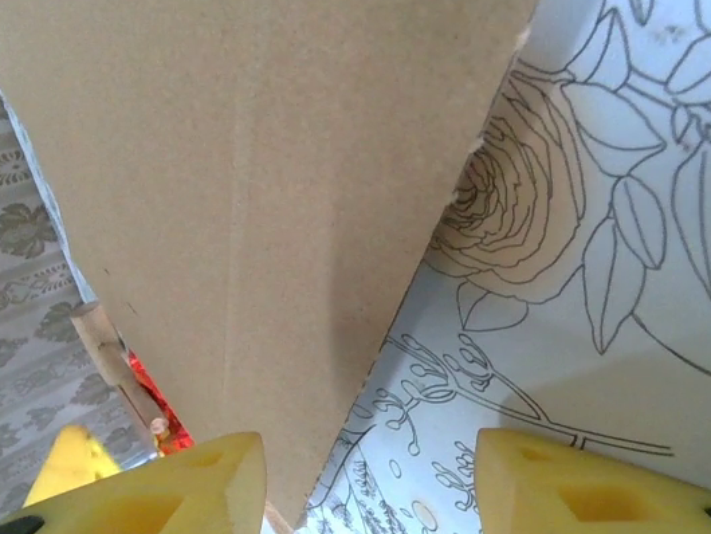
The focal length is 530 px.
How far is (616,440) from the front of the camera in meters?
0.074

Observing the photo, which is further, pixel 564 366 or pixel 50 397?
pixel 50 397

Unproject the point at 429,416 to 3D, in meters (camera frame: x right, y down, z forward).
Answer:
(0.016, 0.032, 0.111)

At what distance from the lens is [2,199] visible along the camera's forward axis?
48.9 centimetres

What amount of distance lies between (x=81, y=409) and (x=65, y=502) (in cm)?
75.3

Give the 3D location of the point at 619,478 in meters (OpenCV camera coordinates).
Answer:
(0.036, 0.029, 0.071)

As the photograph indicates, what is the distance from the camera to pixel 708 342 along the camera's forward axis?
0.057 metres

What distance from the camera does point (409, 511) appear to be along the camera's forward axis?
14.0 centimetres

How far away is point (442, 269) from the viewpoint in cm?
8.8

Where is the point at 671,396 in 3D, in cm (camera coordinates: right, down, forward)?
(3.9, 1.6, 6.4)

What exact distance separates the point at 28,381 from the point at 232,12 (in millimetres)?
680

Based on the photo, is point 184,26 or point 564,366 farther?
point 184,26

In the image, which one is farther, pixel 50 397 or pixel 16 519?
pixel 50 397

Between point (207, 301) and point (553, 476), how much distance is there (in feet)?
0.413

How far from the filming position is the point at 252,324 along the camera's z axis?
15.0 centimetres

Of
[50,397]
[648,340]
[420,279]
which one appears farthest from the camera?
[50,397]

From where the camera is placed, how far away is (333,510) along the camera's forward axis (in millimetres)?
193

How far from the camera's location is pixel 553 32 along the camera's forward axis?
56 millimetres

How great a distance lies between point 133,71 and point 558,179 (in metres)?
0.123

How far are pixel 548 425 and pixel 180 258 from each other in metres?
0.130

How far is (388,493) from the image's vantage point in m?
0.146

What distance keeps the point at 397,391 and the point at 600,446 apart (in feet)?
0.159

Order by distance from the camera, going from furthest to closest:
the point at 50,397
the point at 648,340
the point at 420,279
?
the point at 50,397 > the point at 420,279 > the point at 648,340
